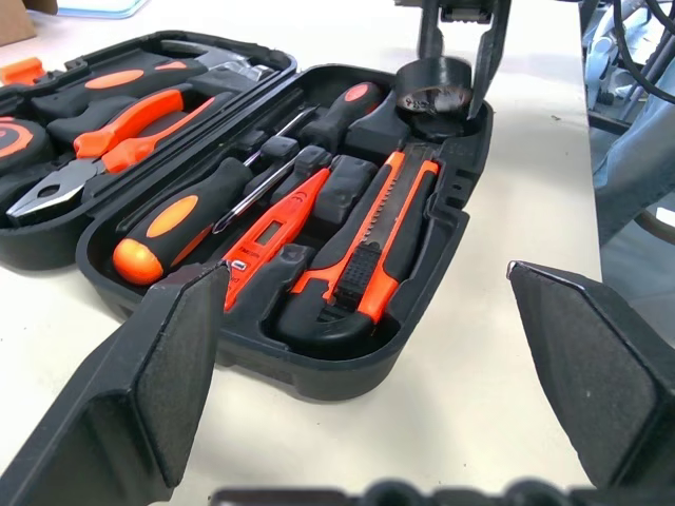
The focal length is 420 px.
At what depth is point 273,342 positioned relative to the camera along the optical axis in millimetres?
147

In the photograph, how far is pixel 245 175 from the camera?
8.51 inches

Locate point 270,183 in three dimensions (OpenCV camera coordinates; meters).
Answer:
(-0.034, -0.037, 0.215)

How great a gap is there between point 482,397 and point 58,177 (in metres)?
0.220

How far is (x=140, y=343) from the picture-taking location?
2.59 inches

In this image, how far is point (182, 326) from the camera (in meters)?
0.074

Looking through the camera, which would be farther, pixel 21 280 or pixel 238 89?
pixel 238 89

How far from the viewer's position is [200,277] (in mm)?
88

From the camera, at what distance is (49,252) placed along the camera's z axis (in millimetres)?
182

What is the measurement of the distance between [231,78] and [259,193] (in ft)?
0.426

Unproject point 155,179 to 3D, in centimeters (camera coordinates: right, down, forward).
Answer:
(-8.6, -3.6, 19.9)

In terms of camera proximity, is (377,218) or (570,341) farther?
(377,218)

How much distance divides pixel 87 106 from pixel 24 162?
0.063 m

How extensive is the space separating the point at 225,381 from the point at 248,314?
29 mm

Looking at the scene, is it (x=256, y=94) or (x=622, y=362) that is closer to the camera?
(x=622, y=362)

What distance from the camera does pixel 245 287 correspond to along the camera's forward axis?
16.4 cm

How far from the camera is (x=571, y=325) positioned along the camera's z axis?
3.10 inches

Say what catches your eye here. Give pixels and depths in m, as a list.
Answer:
- slim orange tester screwdriver (276,225): 0.191 m
- small black tape roll (431,89): 0.242 m
- orange-and-black utility knife (369,248): 0.182 m
